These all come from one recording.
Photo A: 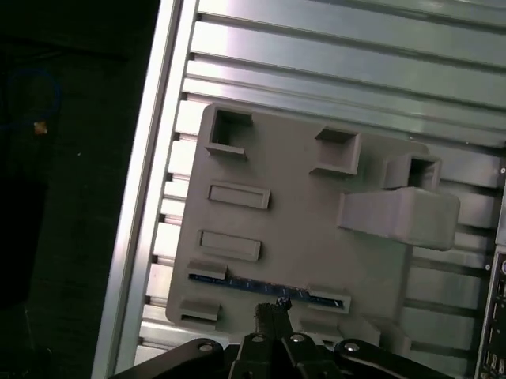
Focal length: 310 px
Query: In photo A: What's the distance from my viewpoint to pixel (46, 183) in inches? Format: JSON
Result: {"answer_in": 44.1}
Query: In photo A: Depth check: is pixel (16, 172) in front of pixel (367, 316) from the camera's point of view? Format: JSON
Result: {"answer": false}
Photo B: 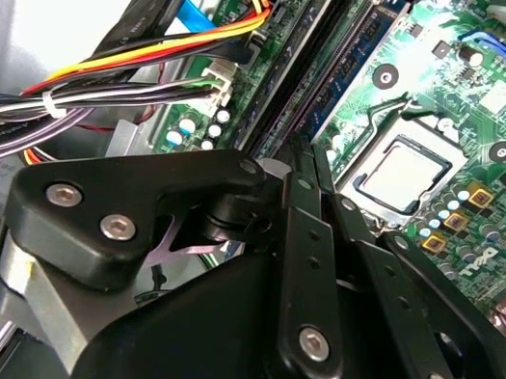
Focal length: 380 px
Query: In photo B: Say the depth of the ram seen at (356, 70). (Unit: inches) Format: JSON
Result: {"answer_in": 6.5}
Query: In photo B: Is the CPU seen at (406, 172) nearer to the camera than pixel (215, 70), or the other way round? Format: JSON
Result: {"answer": "pixel (215, 70)"}
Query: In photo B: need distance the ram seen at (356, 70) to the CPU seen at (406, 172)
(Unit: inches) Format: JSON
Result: {"answer_in": 2.4}
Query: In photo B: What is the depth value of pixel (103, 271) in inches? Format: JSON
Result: {"answer_in": 2.8}
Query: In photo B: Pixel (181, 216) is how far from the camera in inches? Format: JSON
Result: {"answer_in": 4.1}
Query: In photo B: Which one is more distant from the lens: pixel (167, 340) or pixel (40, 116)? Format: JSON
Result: {"answer": "pixel (40, 116)"}
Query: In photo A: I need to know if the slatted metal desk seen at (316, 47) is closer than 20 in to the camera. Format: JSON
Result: {"answer": true}
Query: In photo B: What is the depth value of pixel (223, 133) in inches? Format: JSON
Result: {"answer_in": 7.3}
